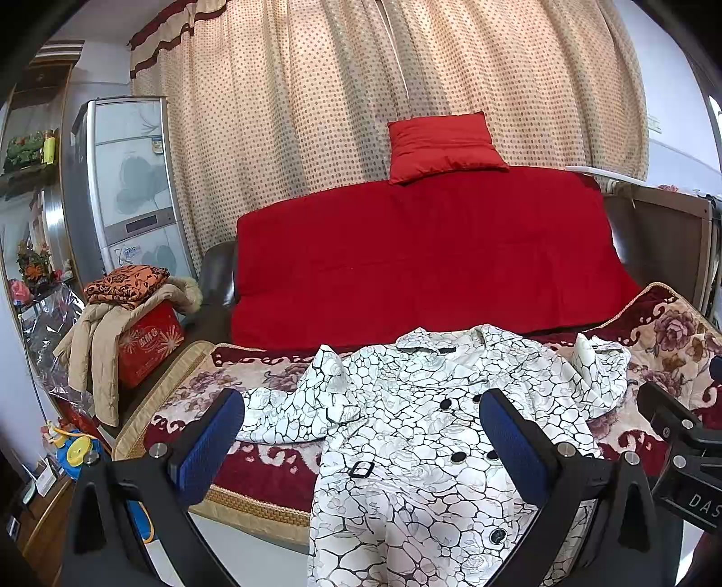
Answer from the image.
Prompt: i need the depth for the red box at (149, 348)
Response: 64.1 cm

Prompt: What's the depth of the white coat at (420, 434) in this frame?
Response: 41.5 cm

Prompt: The white coat at (420, 434) and the red backrest at (429, 253): distance?
Response: 54.1 cm

Prompt: what depth is the red backrest at (429, 253) at
Response: 80.0 cm

Prompt: What is the depth value of the spot at (201, 244)?
Response: 130.6 cm

Prompt: What's the range from the camera to the spot at (319, 95)?
Response: 93.8 cm

